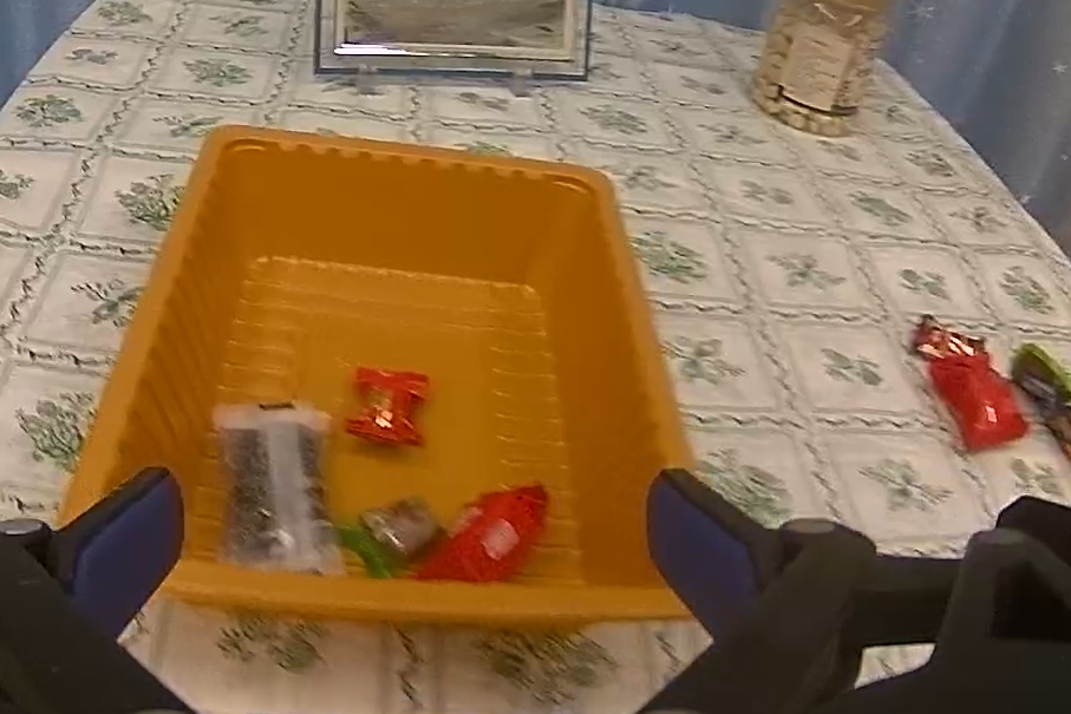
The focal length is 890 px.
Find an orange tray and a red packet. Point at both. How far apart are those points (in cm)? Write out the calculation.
Orange tray: at (565, 230), depth ≈ 46.4 cm
Red packet: at (484, 537), depth ≈ 30.8 cm
Gap across the image ≈ 12.9 cm
Depth gap = 46.4 − 30.8 = 15.6 cm
Straight-line distance = √(gap across the image² + depth gap²) = √(12.9² + 15.6²) = 20.2 cm
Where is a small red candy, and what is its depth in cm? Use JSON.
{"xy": [390, 407], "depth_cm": 37.6}
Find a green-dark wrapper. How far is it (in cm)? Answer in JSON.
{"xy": [1060, 407], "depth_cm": 42.0}
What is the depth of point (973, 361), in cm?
43.8
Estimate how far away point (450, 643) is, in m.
0.308
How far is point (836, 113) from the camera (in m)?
0.681
